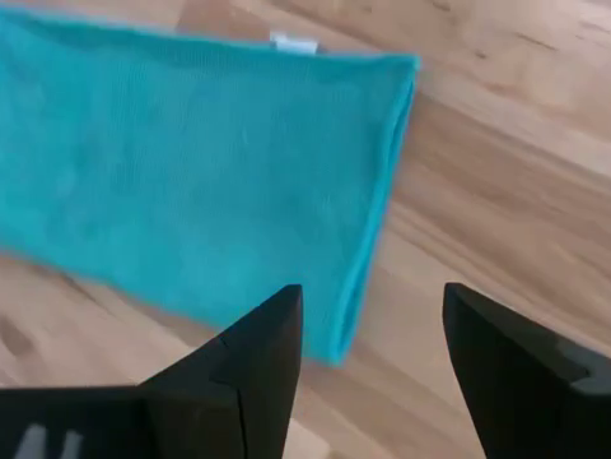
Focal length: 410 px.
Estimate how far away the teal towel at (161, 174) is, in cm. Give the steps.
True span ≈ 14.4 cm
Edge pixels: (146, 301), (179, 36)
Span in the image = √((179 - 146)² + (301 - 36)²) = 267 px
Depth = focal length × true span / span in the image = 410 × 14.4 / 267 = 22.1 cm
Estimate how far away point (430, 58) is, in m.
0.181
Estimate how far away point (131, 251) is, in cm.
22.8
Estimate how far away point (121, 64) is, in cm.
22.8
